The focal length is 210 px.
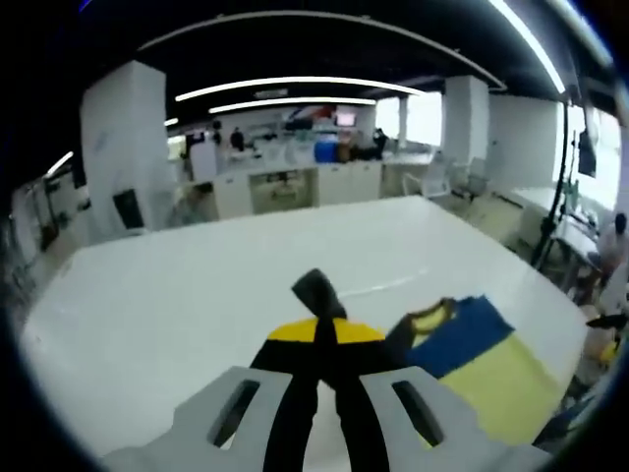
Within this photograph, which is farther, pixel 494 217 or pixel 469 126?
pixel 469 126

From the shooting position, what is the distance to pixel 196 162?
1.889 metres

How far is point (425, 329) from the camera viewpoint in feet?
1.215

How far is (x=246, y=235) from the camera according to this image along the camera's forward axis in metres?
0.789

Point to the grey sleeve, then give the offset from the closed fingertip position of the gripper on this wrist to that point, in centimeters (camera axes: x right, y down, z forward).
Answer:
[313, 290], offset (-0.4, -1.4, 0.0)

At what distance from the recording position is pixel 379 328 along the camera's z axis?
0.395 m

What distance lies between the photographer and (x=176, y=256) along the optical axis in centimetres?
65.4

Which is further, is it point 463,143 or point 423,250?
point 463,143

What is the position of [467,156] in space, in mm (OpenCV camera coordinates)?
(2785, -1417, 3143)

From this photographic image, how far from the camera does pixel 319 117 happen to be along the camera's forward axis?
5.314 m

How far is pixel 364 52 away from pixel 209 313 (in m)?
4.366

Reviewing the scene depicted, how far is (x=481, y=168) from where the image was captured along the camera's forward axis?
2.772m

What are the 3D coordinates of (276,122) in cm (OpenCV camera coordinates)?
(-132.0, -307.1, 528.8)

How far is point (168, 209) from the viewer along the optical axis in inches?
88.38

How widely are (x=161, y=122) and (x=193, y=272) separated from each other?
2978 mm

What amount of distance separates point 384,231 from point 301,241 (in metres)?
0.322

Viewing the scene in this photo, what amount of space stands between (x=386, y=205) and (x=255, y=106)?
18.480ft

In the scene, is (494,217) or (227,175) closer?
(227,175)
